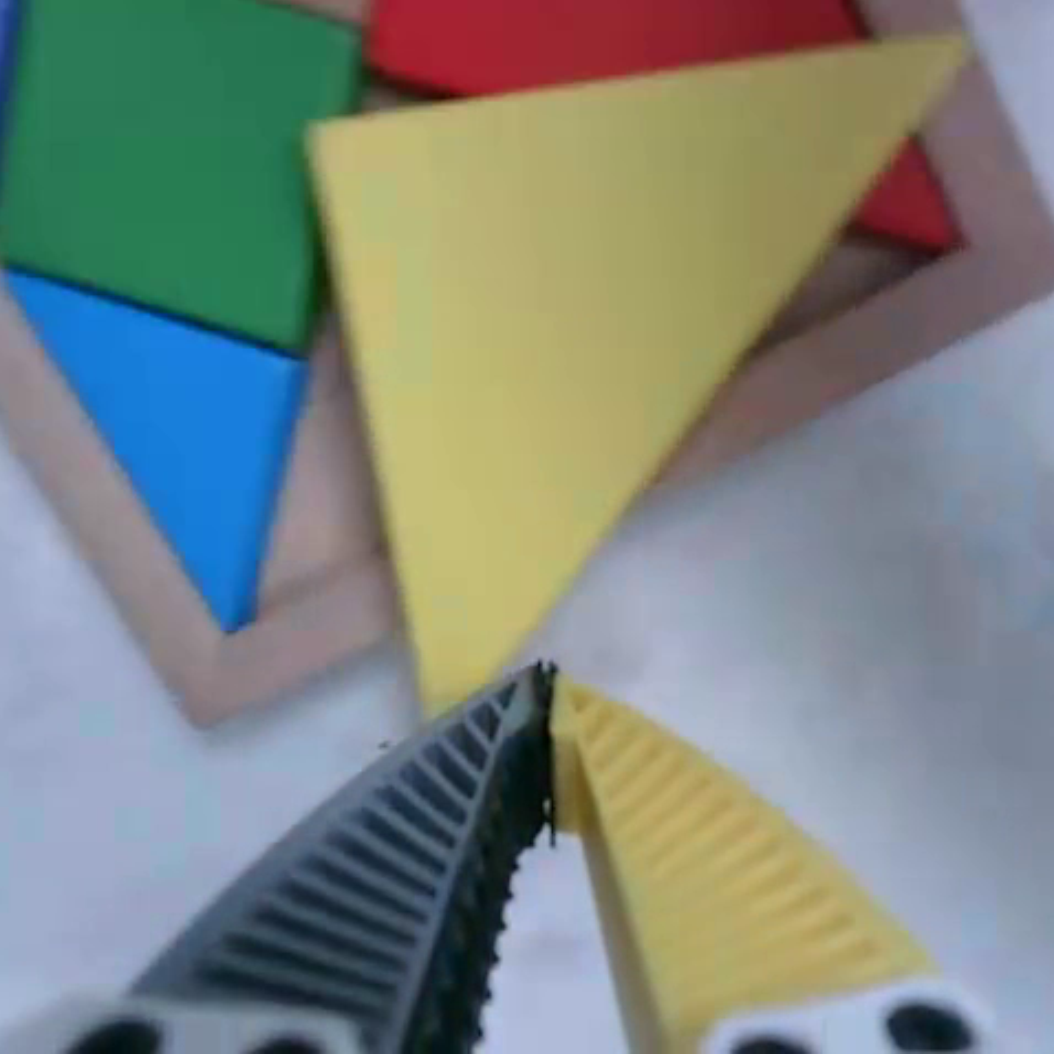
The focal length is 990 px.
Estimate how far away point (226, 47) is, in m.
0.111
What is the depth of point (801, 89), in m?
0.102
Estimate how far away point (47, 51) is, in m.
0.111
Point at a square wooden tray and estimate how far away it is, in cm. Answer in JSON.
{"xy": [841, 338], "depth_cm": 11.6}
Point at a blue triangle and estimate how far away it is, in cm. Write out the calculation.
Pixel: (195, 404)
Edge pixels: (116, 455), (274, 355)
Span in the image = √((274 - 116)² + (455 - 355)²) = 187 px
True span ≈ 2.3 cm
Depth = focal length · true span / span in the image = 990 · 2.3 / 187 = 12.2 cm
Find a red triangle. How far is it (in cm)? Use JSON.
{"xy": [464, 45], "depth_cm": 11.1}
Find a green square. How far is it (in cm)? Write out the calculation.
Pixel: (151, 181)
Edge pixels: (9, 122), (307, 181)
Span in the image = √((307 - 9)² + (181 - 122)²) = 304 px
True span ≈ 3.4 cm
Depth = focal length · true span / span in the image = 990 · 3.4 / 304 = 11.1 cm
